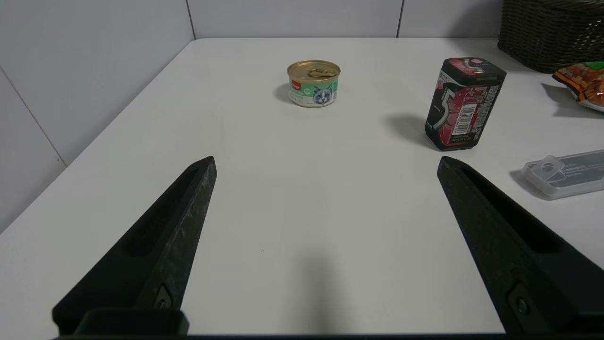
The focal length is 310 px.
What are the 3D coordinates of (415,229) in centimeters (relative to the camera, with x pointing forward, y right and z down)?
(23.6, 9.1, 4.8)

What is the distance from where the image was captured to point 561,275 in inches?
2.66

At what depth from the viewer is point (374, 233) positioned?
0.770 feet

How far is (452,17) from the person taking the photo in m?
0.571

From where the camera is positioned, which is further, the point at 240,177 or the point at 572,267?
the point at 240,177

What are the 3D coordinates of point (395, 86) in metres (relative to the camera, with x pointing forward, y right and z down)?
(0.426, 0.136, -0.114)

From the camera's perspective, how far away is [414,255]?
21.9 centimetres

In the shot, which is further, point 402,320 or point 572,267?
point 402,320

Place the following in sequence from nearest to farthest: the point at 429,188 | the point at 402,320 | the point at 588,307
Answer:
the point at 588,307 < the point at 402,320 < the point at 429,188

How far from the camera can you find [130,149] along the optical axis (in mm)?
323

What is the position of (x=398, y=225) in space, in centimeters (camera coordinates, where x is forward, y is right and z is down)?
(24.0, 7.8, 4.6)

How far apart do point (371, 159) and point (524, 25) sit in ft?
1.220

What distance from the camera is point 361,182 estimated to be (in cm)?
27.8

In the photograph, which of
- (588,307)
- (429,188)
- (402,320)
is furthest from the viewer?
(429,188)

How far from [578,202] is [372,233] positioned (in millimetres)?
179

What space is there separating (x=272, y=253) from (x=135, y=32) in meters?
0.380

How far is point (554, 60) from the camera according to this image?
0.423 m

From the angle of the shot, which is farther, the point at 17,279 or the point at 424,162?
the point at 424,162

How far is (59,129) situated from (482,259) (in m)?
0.369

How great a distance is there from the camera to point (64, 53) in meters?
0.304

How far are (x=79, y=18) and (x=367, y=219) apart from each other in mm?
359

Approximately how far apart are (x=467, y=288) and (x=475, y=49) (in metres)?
0.488

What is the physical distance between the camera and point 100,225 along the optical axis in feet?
0.802
